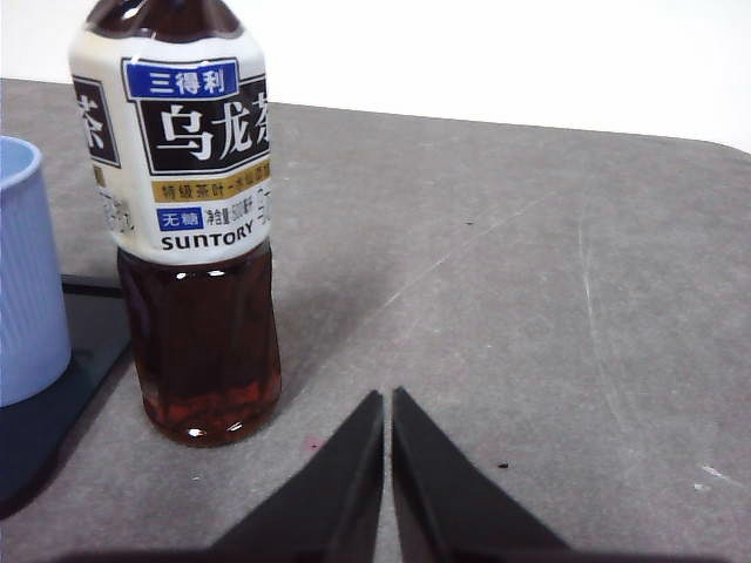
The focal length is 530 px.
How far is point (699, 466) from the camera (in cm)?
25.9
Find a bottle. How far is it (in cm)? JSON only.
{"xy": [168, 70], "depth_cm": 15.7}
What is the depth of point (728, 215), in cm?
50.9
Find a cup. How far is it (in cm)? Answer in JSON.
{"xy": [35, 340], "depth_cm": 24.4}
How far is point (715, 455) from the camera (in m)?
0.265
